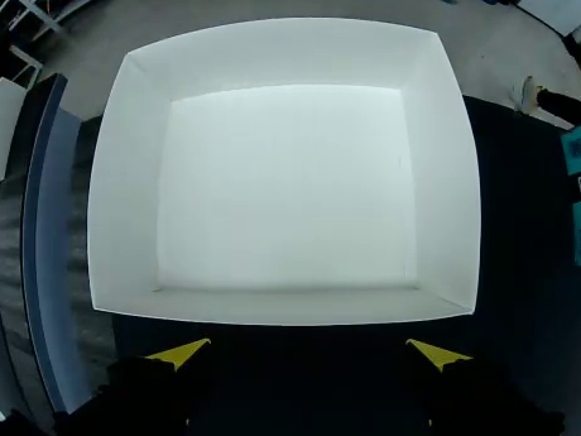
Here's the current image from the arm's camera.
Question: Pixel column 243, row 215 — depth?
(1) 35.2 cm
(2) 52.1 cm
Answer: 1

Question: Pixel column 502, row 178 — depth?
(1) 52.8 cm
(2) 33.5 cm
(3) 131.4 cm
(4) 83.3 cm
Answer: 2

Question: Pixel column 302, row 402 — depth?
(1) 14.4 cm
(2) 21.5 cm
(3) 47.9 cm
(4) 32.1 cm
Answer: 4

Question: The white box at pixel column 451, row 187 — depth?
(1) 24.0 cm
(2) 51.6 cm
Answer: 1

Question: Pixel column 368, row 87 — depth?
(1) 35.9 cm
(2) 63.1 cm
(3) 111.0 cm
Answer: 1

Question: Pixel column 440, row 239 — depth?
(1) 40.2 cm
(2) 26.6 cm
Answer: 2

